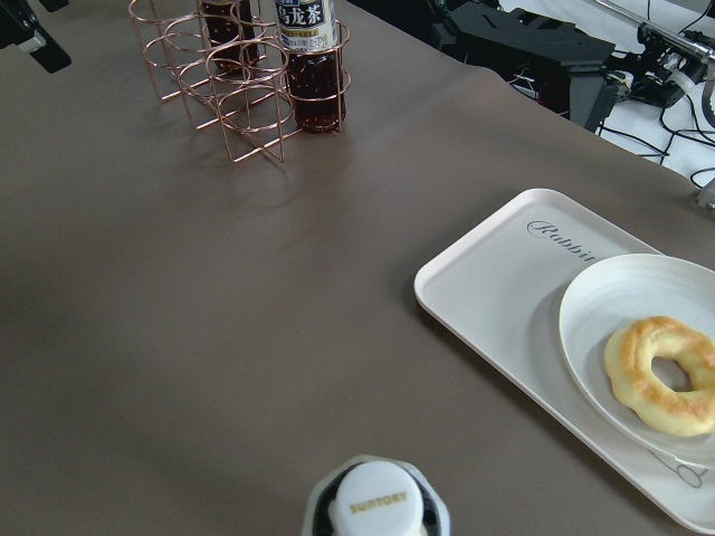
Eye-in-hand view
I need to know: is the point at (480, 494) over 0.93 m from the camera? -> no
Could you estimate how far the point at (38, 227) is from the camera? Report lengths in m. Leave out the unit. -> 0.547
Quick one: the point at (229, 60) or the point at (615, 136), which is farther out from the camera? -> point at (615, 136)
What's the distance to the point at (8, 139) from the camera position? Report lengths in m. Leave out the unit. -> 0.641
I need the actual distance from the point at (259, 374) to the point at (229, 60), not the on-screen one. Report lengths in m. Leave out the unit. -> 0.466
